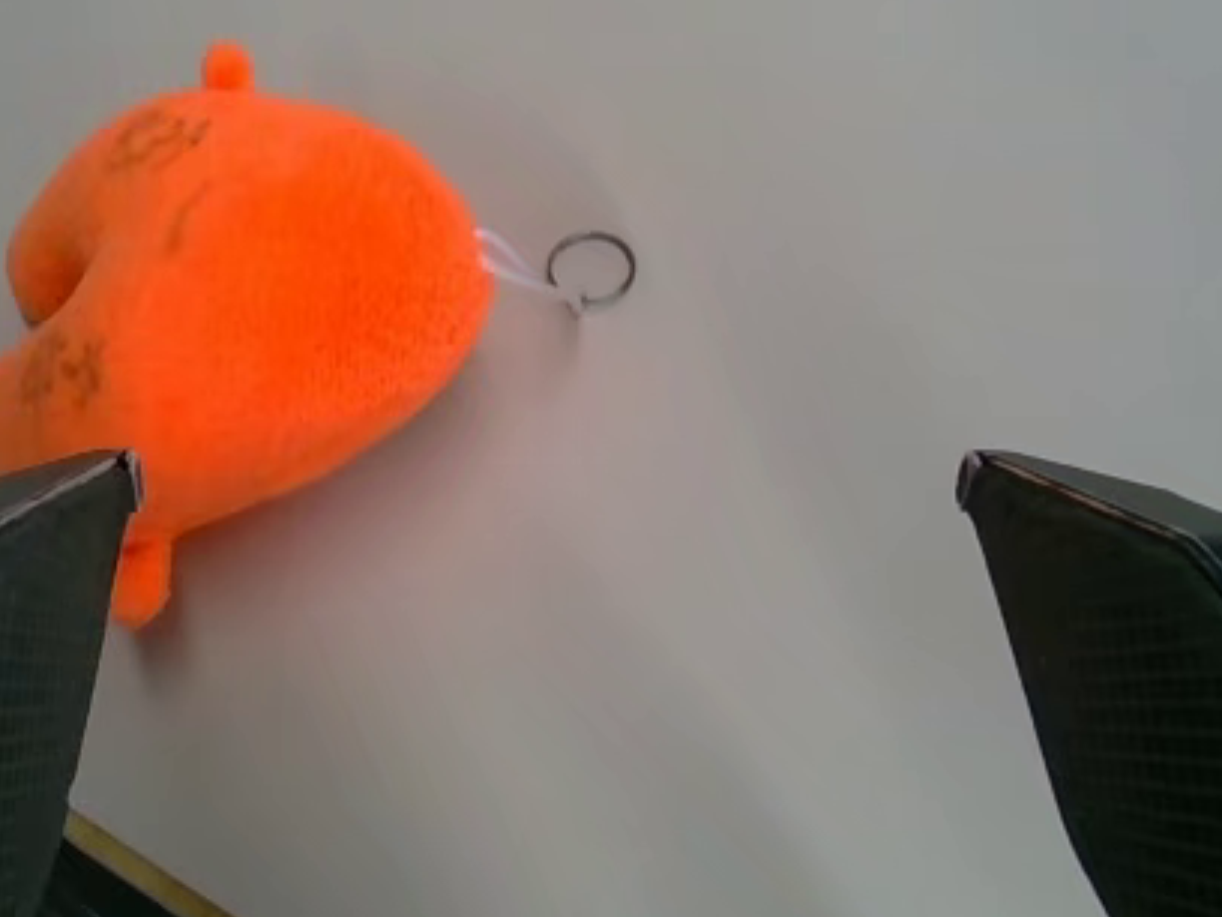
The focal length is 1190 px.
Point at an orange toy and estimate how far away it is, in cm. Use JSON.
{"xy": [226, 307], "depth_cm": 17.2}
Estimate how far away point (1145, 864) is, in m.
0.075
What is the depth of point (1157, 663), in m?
0.075
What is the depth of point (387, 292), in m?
0.182
